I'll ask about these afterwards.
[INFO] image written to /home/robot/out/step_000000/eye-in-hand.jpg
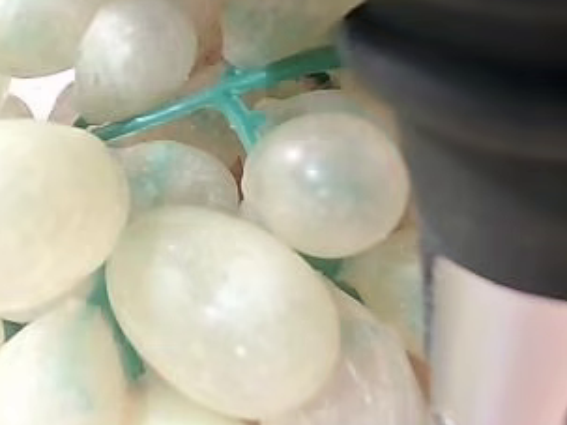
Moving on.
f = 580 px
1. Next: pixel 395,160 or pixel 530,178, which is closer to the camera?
pixel 530,178
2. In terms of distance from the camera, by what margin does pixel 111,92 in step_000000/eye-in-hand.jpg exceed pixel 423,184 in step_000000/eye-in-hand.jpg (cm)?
3.3
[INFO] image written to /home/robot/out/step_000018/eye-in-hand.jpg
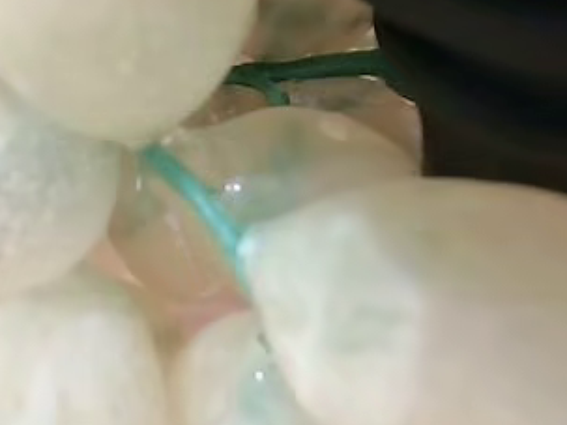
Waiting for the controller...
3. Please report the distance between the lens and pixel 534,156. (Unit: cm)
6.8
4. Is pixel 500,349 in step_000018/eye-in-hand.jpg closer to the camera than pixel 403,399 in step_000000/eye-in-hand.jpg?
yes
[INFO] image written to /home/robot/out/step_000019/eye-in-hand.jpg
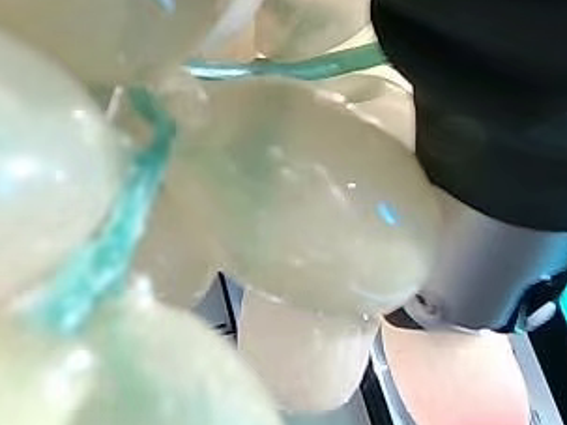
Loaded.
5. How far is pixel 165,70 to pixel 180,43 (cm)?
0.4
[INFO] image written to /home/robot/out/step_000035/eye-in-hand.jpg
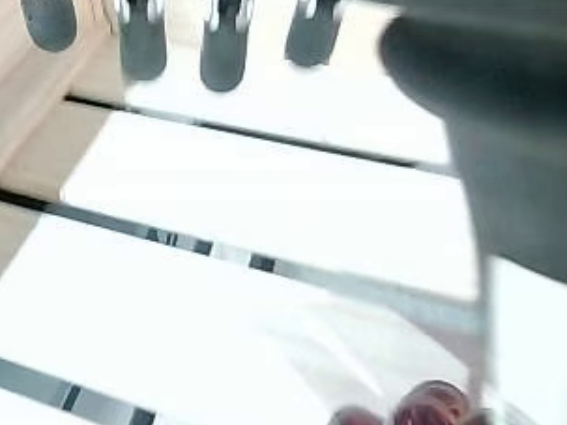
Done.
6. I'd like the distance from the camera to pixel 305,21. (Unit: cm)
15.3
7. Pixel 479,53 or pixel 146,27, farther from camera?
pixel 146,27
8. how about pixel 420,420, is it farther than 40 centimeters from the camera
no
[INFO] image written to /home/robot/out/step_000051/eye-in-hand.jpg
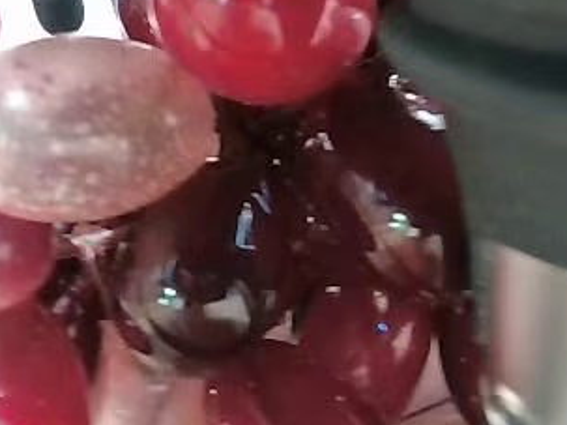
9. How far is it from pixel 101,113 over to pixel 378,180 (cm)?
4.9
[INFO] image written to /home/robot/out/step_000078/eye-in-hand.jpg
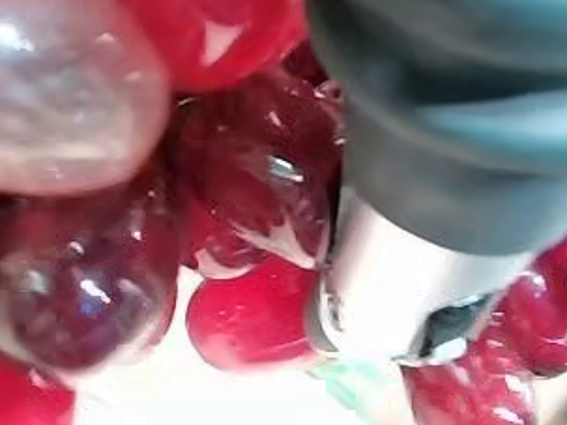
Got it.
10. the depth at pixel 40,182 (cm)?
7.1
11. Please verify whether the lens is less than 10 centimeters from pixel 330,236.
yes
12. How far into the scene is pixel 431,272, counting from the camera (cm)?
7.2
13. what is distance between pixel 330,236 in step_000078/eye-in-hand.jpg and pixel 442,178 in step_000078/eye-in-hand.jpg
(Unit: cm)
2.1
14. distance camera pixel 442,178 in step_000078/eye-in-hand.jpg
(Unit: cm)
6.1
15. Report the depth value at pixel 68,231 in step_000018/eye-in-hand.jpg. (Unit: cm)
7.2
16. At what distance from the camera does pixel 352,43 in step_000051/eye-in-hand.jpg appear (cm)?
8.0
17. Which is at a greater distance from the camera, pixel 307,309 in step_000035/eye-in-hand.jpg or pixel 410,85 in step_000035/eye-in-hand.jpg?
pixel 307,309 in step_000035/eye-in-hand.jpg
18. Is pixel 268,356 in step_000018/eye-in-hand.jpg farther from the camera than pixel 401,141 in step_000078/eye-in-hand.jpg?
yes
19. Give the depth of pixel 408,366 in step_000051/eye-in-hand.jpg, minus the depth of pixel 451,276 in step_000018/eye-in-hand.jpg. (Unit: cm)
3.6
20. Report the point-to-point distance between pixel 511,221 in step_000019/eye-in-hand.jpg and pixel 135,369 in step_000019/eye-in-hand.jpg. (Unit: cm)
4.8
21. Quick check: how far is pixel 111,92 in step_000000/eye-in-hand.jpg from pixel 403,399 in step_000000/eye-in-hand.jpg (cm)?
6.9
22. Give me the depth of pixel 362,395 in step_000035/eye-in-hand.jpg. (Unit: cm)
17.1
